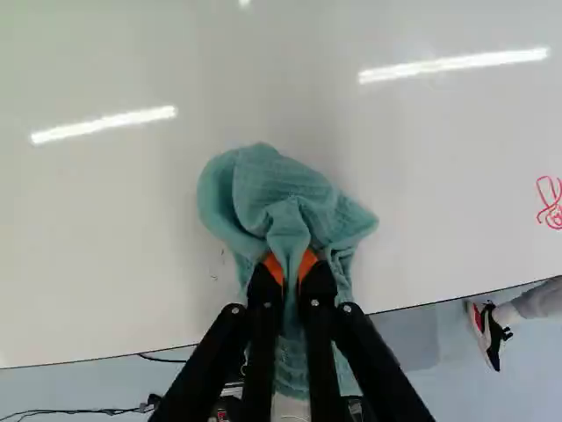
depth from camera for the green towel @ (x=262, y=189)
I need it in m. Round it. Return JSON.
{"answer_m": 0.17}
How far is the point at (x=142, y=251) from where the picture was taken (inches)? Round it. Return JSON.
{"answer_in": 8}
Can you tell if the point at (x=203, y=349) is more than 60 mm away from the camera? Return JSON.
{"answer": true}
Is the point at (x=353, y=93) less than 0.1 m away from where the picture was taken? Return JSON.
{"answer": false}
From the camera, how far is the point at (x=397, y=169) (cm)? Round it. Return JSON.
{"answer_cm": 21}
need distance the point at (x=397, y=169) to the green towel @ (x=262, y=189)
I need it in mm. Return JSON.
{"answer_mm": 135}
